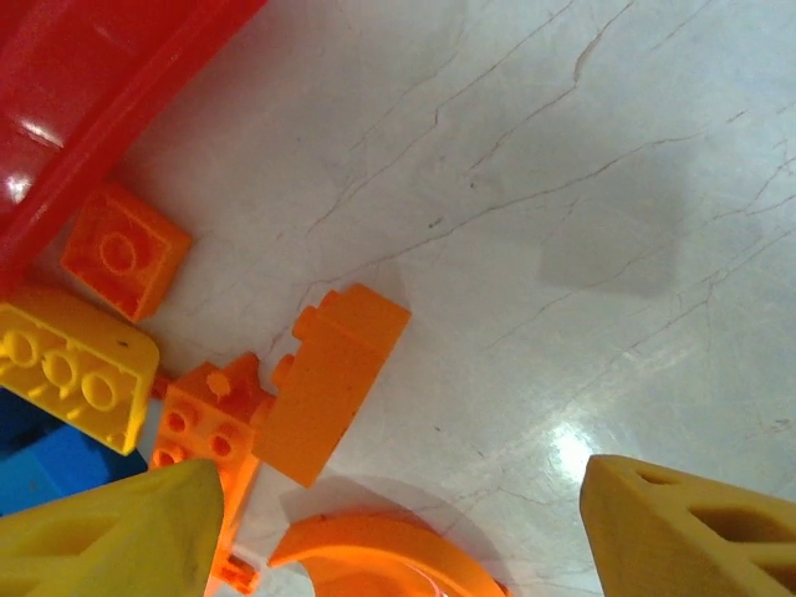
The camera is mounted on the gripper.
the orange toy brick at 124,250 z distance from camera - 15.1 cm
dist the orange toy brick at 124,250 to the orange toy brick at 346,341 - 8.2 cm
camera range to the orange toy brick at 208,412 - 14.9 cm
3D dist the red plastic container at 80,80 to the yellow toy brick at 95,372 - 8.8 cm
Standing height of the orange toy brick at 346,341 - 2.8 cm
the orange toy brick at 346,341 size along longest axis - 5.6 cm
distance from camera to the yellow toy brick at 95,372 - 15.2 cm
